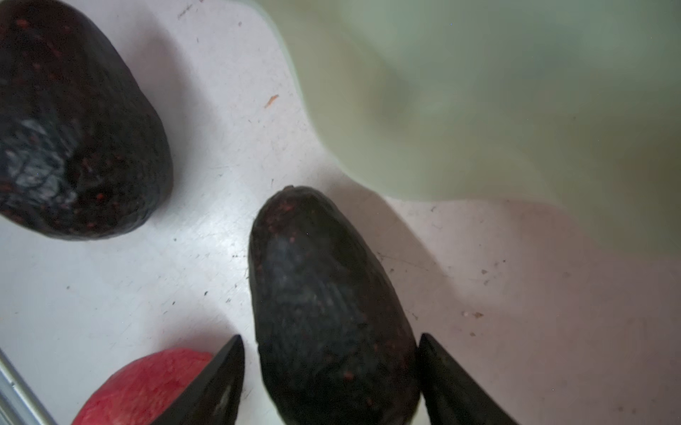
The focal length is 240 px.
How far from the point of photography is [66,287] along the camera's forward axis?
139 millimetres

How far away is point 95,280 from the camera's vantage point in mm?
137

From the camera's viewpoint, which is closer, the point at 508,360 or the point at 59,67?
the point at 59,67

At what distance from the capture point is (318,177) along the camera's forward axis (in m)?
0.123

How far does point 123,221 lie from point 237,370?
79 millimetres

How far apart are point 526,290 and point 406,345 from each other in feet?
0.258

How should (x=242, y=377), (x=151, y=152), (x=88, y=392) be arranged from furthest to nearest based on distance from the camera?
(x=88, y=392) > (x=151, y=152) > (x=242, y=377)

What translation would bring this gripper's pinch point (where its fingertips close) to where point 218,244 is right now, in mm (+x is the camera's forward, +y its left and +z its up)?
(35, 59, 33)

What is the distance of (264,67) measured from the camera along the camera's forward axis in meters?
0.124

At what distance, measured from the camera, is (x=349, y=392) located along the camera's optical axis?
7.0cm

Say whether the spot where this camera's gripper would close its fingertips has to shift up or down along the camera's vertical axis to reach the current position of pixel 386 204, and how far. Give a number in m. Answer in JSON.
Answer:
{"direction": "up", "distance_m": 0.053}

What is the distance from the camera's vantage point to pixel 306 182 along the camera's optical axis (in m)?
0.123

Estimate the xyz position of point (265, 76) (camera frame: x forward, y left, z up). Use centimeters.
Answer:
(12.4, 3.3, 6.6)

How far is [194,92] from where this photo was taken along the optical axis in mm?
129

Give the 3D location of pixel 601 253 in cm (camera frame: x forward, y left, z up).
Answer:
(11.2, -12.8, -1.9)

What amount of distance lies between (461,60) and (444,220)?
0.236 ft

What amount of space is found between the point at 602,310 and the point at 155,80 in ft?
0.822

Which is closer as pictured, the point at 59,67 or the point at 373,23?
the point at 59,67

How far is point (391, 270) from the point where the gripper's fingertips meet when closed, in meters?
0.048

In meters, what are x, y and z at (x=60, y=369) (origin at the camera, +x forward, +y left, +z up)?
(0.141, 0.159, -0.088)

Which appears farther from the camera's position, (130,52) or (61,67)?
(130,52)

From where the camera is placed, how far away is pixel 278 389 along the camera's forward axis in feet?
0.253

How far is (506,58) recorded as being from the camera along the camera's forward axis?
0.366ft

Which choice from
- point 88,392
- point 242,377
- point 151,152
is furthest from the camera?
point 88,392

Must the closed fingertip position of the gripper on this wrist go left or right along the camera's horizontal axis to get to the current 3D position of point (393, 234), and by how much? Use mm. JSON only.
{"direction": "right", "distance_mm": 33}

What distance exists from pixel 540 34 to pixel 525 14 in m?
0.011

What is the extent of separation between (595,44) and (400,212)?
0.110m
